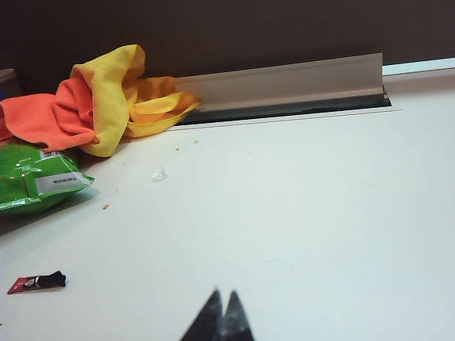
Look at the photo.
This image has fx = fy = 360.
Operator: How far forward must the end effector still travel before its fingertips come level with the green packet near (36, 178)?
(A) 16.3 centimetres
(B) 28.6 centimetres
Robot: B
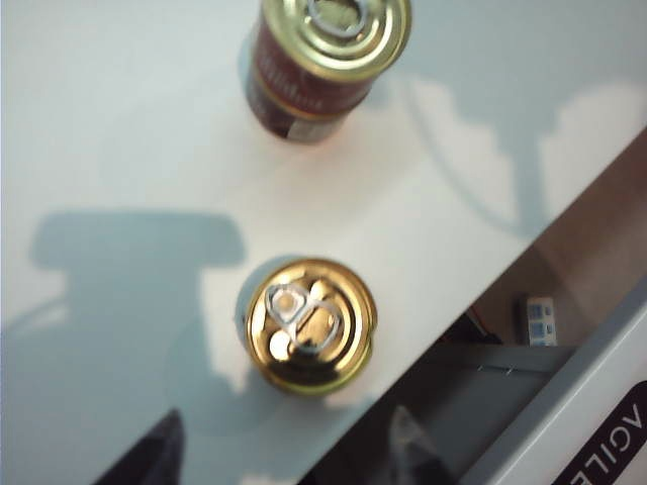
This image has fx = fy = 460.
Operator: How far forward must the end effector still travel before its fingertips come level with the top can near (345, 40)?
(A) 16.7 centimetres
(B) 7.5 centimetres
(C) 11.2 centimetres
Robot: C
